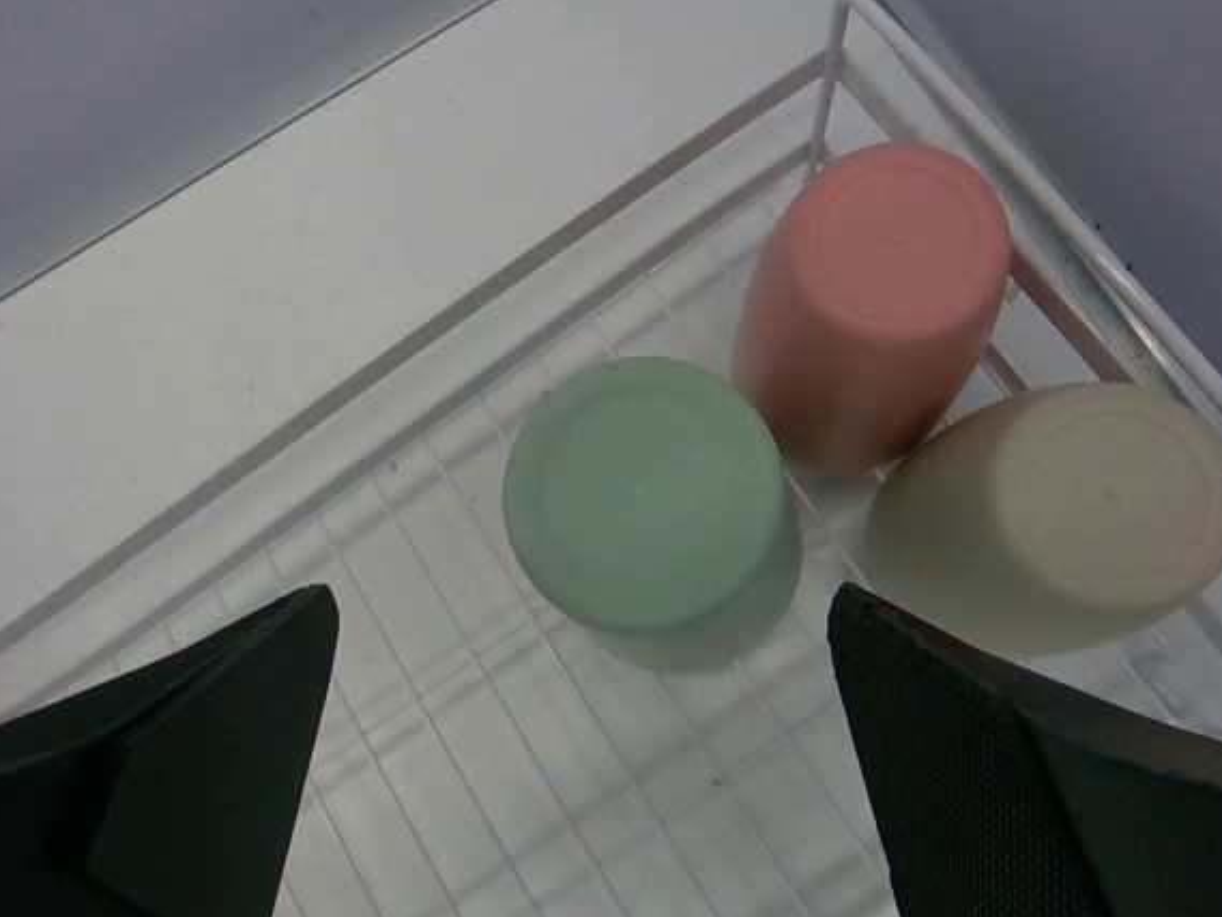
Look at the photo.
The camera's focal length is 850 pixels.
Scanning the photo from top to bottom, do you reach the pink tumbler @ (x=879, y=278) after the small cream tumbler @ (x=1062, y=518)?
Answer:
no
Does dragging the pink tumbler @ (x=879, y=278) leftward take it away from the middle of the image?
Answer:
no
